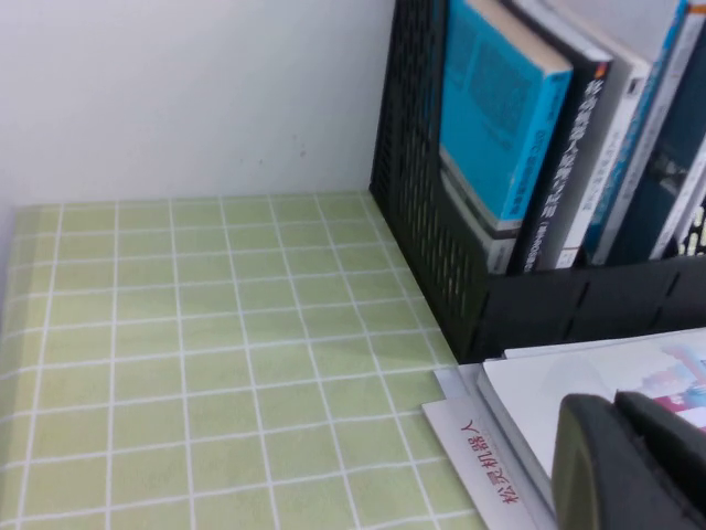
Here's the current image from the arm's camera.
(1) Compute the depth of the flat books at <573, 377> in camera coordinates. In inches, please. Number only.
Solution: 19.6
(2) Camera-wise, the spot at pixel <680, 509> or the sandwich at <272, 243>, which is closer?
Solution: Not in view
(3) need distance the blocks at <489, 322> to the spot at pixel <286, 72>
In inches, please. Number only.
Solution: Blocks not visible
